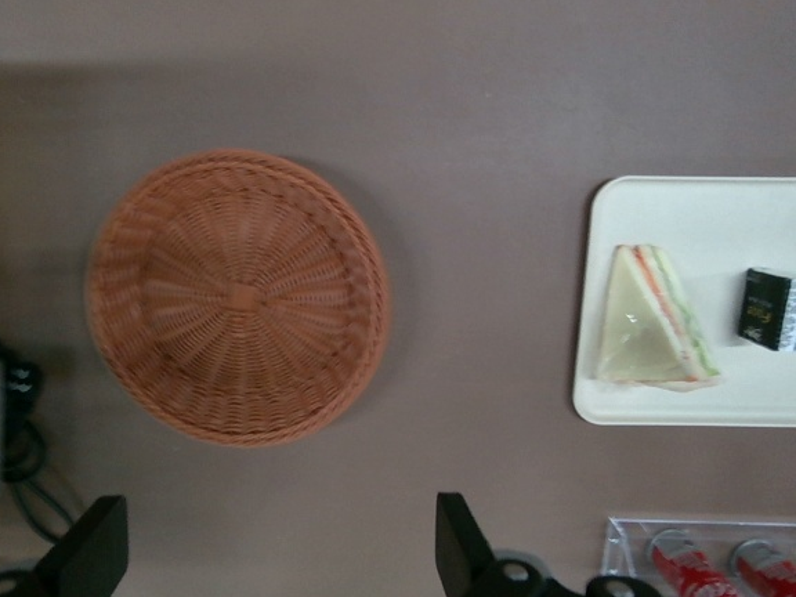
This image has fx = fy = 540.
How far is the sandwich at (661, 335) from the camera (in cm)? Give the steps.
Actual size ≈ 13.2 cm
Edges: (655, 386), (671, 262)
Apparent size = √((671 − 655)² + (386 − 262)²) = 125 px
Depth = focal length × actual size ÷ apparent size = 540 × 13.2 ÷ 125 = 57.0 cm
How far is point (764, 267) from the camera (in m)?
0.548
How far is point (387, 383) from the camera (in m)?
0.586
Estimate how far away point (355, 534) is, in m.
0.625
